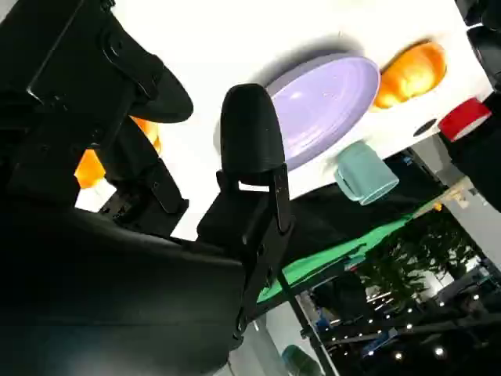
Find the real distance, not the image one, between the teal mug at pixel (364, 173) and the lavender plate at pixel (329, 103). Measure in millimeters.

approx. 199 mm

Not the length, the width: how wide is the teal mug (millimeters)?

approx. 116 mm

Of the two, the teal mug and the lavender plate, which one is farther back?

the teal mug

